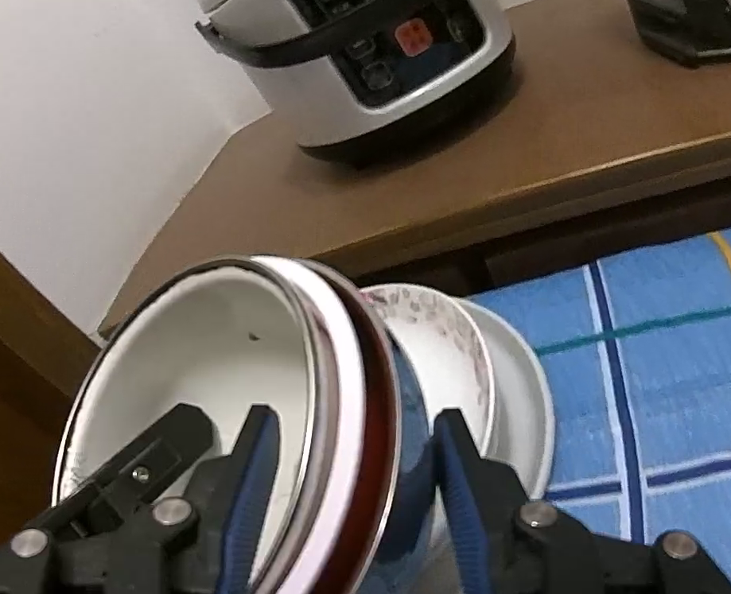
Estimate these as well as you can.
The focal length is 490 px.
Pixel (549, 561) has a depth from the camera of 6.4 centimetres.
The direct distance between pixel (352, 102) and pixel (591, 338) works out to 21.1 centimetres.
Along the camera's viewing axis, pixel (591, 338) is 22.3 centimetres out.
